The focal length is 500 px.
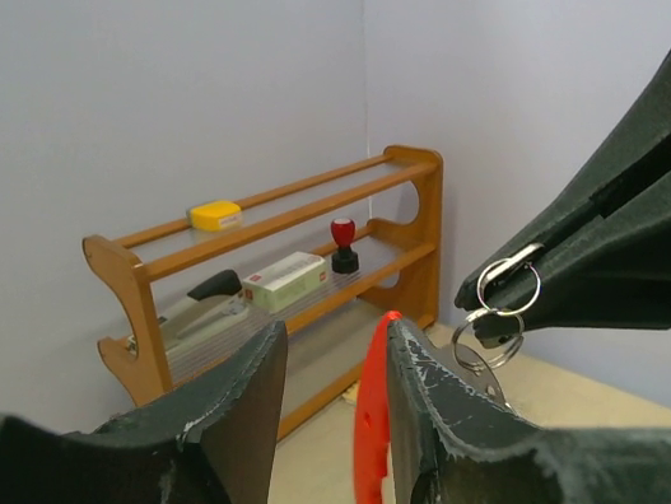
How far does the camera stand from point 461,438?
0.069 m

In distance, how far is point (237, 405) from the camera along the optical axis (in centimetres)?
8.6

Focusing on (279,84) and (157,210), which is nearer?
(157,210)

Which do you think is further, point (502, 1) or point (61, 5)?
point (502, 1)

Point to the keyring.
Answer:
[504,301]

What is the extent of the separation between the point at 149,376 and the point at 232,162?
0.340 metres

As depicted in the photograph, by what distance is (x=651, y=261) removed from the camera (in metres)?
0.148

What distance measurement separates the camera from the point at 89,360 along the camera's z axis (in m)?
0.637

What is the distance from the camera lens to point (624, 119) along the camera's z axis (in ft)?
0.473

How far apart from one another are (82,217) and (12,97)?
14.3 centimetres

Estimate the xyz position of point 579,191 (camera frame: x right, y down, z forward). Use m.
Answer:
(0.073, -0.018, 0.143)

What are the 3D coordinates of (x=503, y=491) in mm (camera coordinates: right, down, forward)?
(16, 22, 45)

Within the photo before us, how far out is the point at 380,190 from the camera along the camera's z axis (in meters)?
0.651

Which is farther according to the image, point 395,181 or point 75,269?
point 395,181

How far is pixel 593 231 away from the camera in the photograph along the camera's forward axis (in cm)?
13.6

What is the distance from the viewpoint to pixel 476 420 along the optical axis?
79 mm

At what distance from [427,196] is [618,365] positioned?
0.382 metres

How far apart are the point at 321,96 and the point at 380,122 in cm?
12.5
